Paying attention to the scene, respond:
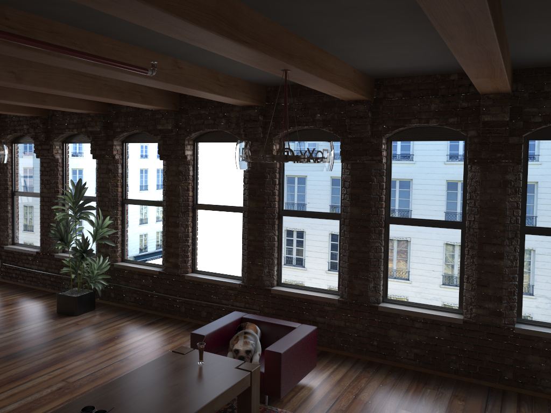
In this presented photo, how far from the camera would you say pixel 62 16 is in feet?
11.2

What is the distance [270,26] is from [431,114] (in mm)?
2659

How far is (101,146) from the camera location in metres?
7.80

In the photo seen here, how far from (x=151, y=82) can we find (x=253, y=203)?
98.1 inches

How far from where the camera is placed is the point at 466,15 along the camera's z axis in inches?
94.1

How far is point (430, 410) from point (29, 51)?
4.68 m

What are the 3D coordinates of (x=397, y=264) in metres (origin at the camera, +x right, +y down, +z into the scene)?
(1.48, 0.97, 5.78)

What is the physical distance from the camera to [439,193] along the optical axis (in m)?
5.55

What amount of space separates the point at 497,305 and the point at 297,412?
241 cm

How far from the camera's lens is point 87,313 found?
24.2 feet

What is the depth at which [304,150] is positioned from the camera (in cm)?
352

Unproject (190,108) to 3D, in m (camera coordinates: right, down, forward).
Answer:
(-1.23, -1.10, 6.93)

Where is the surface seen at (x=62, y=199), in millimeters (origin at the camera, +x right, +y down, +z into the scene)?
(-3130, 224, 6992)

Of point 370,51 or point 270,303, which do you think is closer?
point 370,51

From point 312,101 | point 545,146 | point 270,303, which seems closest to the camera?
point 545,146

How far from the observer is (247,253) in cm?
659

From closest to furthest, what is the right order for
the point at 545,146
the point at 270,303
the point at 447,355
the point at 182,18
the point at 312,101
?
the point at 182,18 → the point at 545,146 → the point at 447,355 → the point at 312,101 → the point at 270,303

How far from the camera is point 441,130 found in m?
5.48

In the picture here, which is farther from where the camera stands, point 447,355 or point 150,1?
point 447,355

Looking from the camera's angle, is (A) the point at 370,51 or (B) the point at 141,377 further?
(A) the point at 370,51

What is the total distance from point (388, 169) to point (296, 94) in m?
1.51

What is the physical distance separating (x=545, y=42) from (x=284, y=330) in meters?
3.72

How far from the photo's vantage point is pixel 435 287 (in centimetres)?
558
